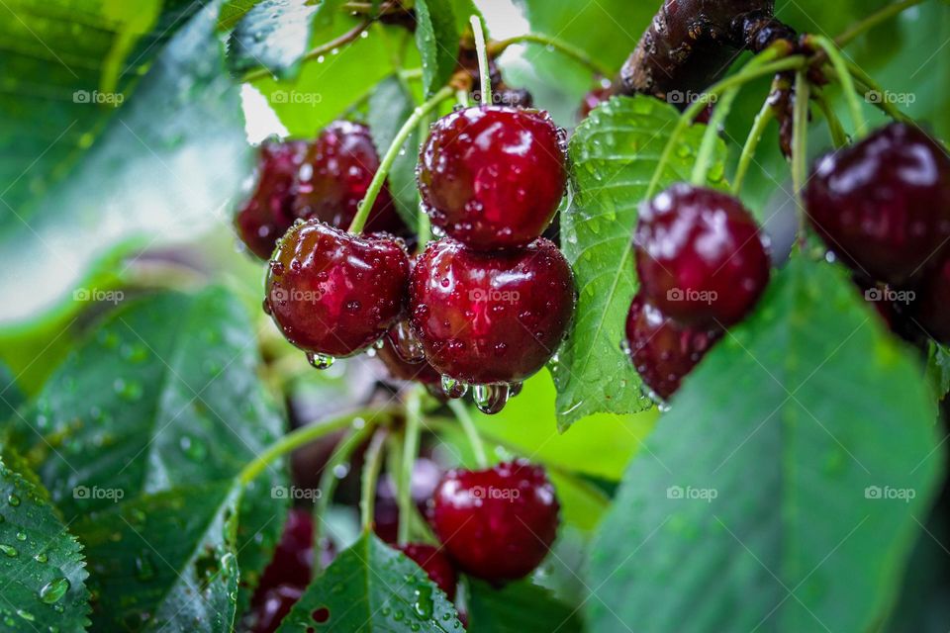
### Width of the cherry at [491, 309] greater than 12 mm?
1: No
2: Yes
2

### Please give distance of the green stem at [701, 105] from the green leaf at [607, 245].
1: 50 mm
2: 122 mm
3: 78 mm
4: 32 mm
4

### What does the green stem at [701, 105] measure across in millimetres?
2 mm

